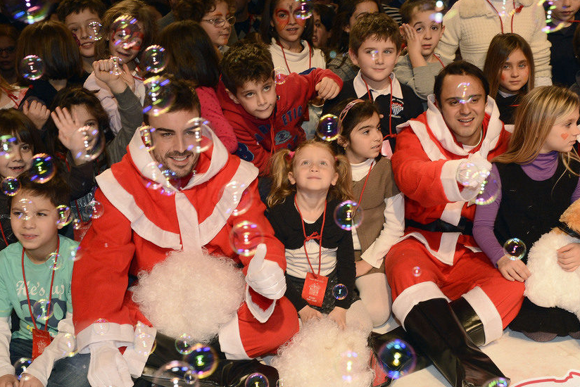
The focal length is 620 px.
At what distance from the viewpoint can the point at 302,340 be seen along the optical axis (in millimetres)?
2637

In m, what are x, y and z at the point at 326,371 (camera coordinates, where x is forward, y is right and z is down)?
(2.51, 0.15, 0.73)

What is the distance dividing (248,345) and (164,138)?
0.98 m

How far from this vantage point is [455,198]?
105 inches

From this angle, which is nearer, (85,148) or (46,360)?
(46,360)

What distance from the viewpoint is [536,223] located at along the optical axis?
2.96 m

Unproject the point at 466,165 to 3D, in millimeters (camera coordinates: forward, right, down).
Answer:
(2586, 734, -116)

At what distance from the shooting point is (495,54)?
11.8 ft

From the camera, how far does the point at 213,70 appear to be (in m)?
3.40

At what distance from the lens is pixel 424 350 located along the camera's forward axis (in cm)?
267

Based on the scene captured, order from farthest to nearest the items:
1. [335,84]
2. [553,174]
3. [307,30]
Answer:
[307,30]
[335,84]
[553,174]

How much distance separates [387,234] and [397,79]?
1.05m

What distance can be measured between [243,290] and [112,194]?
715 millimetres

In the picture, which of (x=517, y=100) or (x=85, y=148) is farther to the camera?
(x=517, y=100)

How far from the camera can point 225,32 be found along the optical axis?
390 cm

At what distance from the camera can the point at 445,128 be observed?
10.0 ft

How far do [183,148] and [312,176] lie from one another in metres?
0.62

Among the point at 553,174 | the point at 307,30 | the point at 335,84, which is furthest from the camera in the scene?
the point at 307,30

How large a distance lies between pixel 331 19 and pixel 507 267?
2779mm

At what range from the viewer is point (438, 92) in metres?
3.18

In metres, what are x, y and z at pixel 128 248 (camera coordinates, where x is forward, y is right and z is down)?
(2.71, -0.72, 0.25)

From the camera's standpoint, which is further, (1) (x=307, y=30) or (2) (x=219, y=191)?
(1) (x=307, y=30)

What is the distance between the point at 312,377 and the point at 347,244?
741 mm
